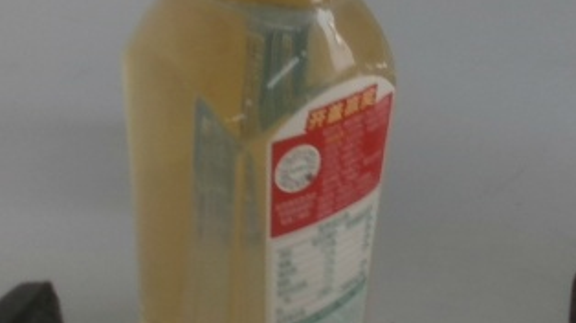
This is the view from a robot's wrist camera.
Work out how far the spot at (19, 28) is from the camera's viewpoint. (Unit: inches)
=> 19.9 inches
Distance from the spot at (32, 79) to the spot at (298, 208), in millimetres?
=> 289 millimetres
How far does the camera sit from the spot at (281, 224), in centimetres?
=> 20.8 centimetres
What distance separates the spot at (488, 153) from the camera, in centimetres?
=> 41.7 centimetres
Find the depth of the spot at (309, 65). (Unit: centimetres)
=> 18.8 centimetres
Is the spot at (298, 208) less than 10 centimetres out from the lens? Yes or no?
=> No
